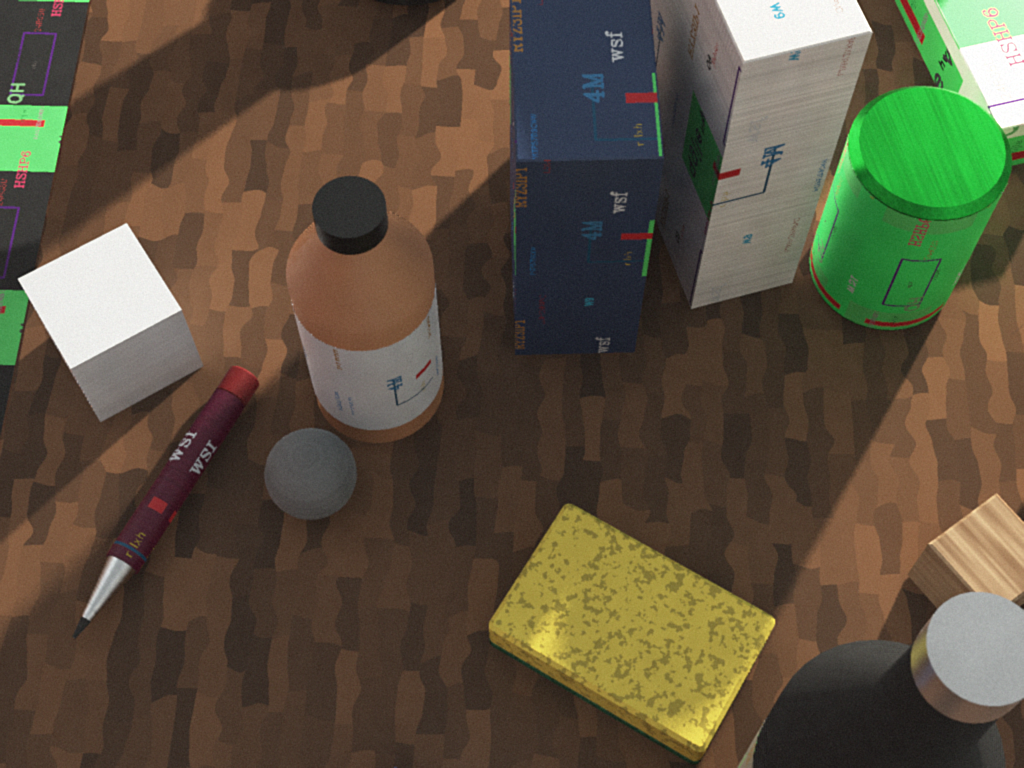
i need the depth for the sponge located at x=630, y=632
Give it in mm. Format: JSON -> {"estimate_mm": 674}
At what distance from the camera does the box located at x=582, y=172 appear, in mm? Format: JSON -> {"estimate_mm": 624}
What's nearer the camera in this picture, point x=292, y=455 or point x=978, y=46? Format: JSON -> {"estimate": "point x=292, y=455"}
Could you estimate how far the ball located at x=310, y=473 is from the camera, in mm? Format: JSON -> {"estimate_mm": 693}
